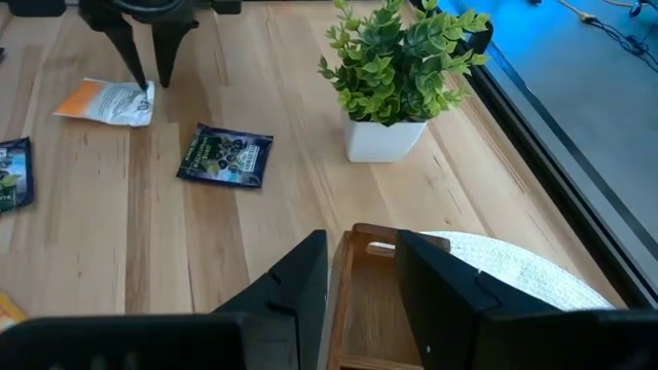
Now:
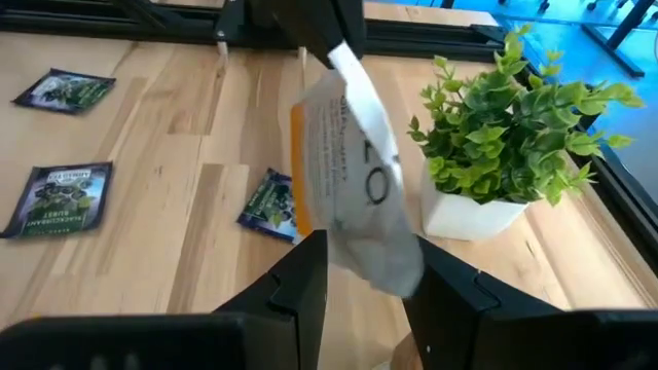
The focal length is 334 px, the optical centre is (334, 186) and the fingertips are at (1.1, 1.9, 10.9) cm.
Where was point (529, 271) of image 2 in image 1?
[437, 179]
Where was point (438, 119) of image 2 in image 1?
[344, 57]
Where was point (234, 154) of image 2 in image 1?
[161, 114]
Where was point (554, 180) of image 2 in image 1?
[435, 97]
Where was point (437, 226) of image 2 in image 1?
[358, 153]
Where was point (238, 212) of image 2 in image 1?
[175, 167]
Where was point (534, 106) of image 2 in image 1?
[415, 36]
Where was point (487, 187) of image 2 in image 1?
[389, 111]
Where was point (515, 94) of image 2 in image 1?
[400, 27]
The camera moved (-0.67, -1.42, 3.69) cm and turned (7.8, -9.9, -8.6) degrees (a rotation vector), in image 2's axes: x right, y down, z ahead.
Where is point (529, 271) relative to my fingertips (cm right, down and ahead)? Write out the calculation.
Match in image 1: (437, 179)
Lens distortion: small, but the point shifts too little to triangulate reliably
Estimated depth ≈ 28.6 cm
Right of the camera ≈ 16.9 cm
Down from the camera ≈ 7.4 cm
From the fingertips = (right, down, depth) - fingertips = (16.9, 7.4, 28.6) - (1.1, 1.9, 10.9) = (15.8, 5.5, 17.7) cm
Between the fingers? no
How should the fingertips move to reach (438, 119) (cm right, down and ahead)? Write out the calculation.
Match in image 1: (344, 57)
Lens distortion: small
Without the rotation = (344, 57) rotated by (-7.8, 9.9, 8.6) degrees = (417, 112)
Parallax in x = 417 - 438 = -21 px
Pixels from centre = 417 - 334 = 83 px
Depth = (focal length · move right - pixels from centre · move ahead) / parallax = (334 · (-0.67) - 83 · 3.69) / (-21) = (-223.78 - 306.27) / (-21) = -530.05 / (-21) = 25.2 cm
Right of the camera = (x - centre x) · depth / focal length = (438 - 334) · 25.2 / 334 = 7.8 cm
Down from the camera = (y - centre y) · depth / focal length = (119 - 186) · 25.2 / 334 = -5.1 cm
From the fingertips = (right, down, depth) - fingertips = (7.8, -5.1, 25.2) - (1.1, 1.9, 10.9) = (6.7, -7.0, 14.3) cm
Between the fingers? no
